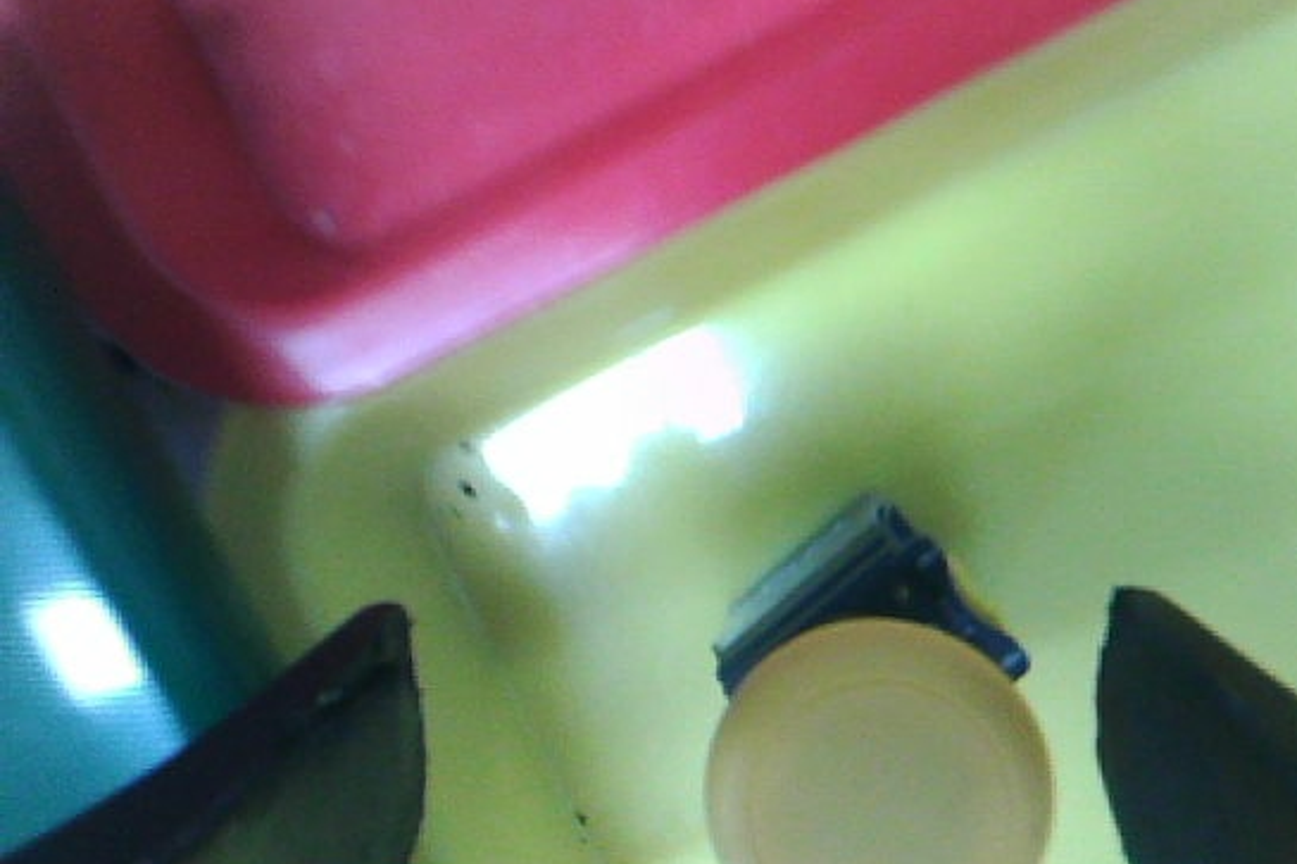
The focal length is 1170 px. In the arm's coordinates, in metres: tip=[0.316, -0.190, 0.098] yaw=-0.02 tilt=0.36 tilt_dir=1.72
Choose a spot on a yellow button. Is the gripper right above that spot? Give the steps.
Yellow button: pixel (879, 789)
Where the gripper would land: (791, 655)
Gap right in the picture ≈ 0.009 m
Gap up in the picture ≈ -0.015 m
Picture right, in the arm's axes = (cos(yaw), sin(yaw)) = (cos(-0.02), sin(-0.02)) = (1.000, -0.020)
Picture up, in the arm's axes = (-sin(yaw), cos(yaw)) = (0.020, 1.000)
Move = gap right × picture right + gap up × picture up = 0.009 × (1.000, -0.020) + (-0.015) × (0.020, 1.000) = (0.009, -0.015) m
New position = tip + move = (0.316, -0.190) + (0.009, -0.015) = (0.325, -0.205) m
Distance to move = √(0.009² + (-0.015)²) = 0.017 m
Lined up (within 0.02 m)? 0.017 < 0.02, so yes
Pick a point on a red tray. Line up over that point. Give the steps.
Red tray: pixel (479, 39)
Where the gripper would land: (791, 655)
Gap right in the picture ≈ -0.055 m
Gap up in the picture ≈ 0.089 m
Picture right, in the arm's axes = (cos(yaw), sin(yaw)) = (cos(-0.02), sin(-0.02)) = (1.000, -0.020)
Picture up, in the arm's axes = (-sin(yaw), cos(yaw)) = (0.020, 1.000)
Move = gap right × picture right + gap up × picture up = -0.055 × (1.000, -0.020) + 0.089 × (0.020, 1.000) = (-0.053, 0.090) m
New position = tip + move = (0.316, -0.190) + (-0.053, 0.090) = (0.263, -0.100) m
Distance to move = √((-0.053)² + 0.090²) = 0.104 m
Lined up before the move (within 0.02 m)? 0.104 ≥ 0.02, so no
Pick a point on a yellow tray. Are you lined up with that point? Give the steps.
Yellow tray: pixel (1238, 301)
Where the gripper would land: (791, 655)
Gap right in the picture ≈ 0.072 m
Gap up in the picture ≈ 0.040 m
Picture right, in the arm's axes = (cos(yaw), sin(yaw)) = (cos(-0.02), sin(-0.02)) = (1.000, -0.020)
Picture up, in the arm's axes = (-sin(yaw), cos(yaw)) = (0.020, 1.000)
Move = gap right × picture right + gap up × picture up = 0.072 × (1.000, -0.020) + 0.040 × (0.020, 1.000) = (0.073, 0.039) m
New position = tip + move = (0.316, -0.190) + (0.073, 0.039) = (0.389, -0.151) m
Distance to move = √(0.073² + 0.039²) = 0.083 m
Lined up (within 0.02 m)? 0.083 ≥ 0.02, so no
